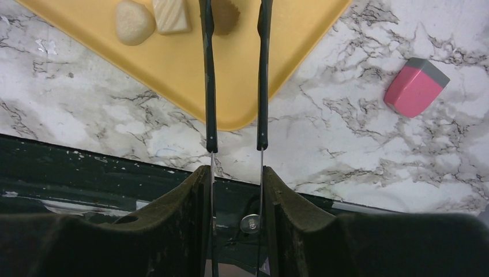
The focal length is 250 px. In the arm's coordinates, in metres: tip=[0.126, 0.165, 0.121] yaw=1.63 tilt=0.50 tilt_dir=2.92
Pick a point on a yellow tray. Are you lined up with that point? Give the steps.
Yellow tray: at (164, 62)
Spot straight below the gripper: (224, 117)
Error right in the image ≈ -0.051 m
Error up in the image ≈ 0.055 m
Image right, in the arm's axes = (cos(yaw), sin(yaw)) = (cos(1.63), sin(1.63)) = (-0.059, 0.998)
Image up, in the arm's axes = (-sin(yaw), cos(yaw)) = (-0.998, -0.059)
Move = error right * image right + error up * image up = -0.051 * (-0.059, 0.998) + 0.055 * (-0.998, -0.059) = (-0.052, -0.054) m
Goal = tip + move = (0.126, 0.165) + (-0.052, -0.054) = (0.074, 0.111) m
Length of the move = sqrt((-0.052)^2 + (-0.054)^2) = 0.075 m
Lined up (within 0.02 m)? 0.075 >= 0.02, so no
